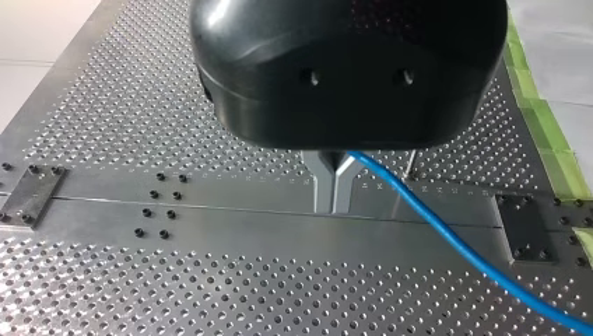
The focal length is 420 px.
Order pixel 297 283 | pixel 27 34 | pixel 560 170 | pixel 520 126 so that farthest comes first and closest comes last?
pixel 27 34, pixel 520 126, pixel 560 170, pixel 297 283

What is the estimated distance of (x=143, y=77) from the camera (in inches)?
28.32

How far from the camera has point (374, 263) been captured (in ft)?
1.63

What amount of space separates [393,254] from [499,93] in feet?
1.25

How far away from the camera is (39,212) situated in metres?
0.53

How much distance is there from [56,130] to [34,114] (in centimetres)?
6.0

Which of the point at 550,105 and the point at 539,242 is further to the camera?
the point at 550,105

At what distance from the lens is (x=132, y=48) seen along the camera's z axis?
774mm

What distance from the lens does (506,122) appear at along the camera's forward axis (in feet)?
2.18

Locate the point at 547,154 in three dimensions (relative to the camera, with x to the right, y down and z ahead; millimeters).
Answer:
(358, -39, 620)

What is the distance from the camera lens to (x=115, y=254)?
49.8 cm

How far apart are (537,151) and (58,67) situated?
78.4cm

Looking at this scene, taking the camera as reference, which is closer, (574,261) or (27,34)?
(574,261)

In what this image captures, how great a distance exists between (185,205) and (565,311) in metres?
0.46

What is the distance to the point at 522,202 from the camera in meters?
0.56

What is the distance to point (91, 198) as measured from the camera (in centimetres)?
55.0

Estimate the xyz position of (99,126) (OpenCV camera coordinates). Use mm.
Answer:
(-301, -81, 638)

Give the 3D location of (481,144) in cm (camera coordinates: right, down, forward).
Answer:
(26.7, -5.4, 63.0)

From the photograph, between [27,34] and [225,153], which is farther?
[27,34]

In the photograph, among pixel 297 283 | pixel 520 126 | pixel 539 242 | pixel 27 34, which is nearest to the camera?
pixel 297 283

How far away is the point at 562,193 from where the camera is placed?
0.57 meters

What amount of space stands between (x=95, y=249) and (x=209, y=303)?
0.511 feet

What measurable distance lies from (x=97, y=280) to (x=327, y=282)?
25.8cm
